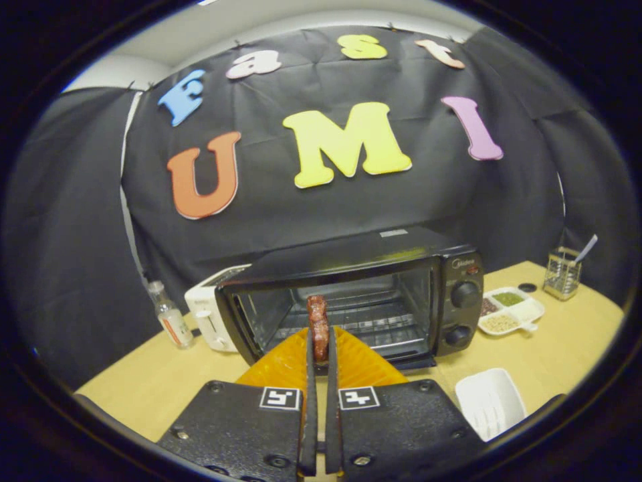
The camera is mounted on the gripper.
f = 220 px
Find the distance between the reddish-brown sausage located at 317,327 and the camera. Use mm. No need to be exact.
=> Approx. 129 mm.
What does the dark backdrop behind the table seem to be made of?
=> Fabric
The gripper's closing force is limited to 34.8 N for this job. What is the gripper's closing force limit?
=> 34.8 N
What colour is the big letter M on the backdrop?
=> Yellow
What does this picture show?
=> A gripper holds a reddish-brown sausage in front of a black toaster oven on a table, with colourful letters on a dark cloth behind it.
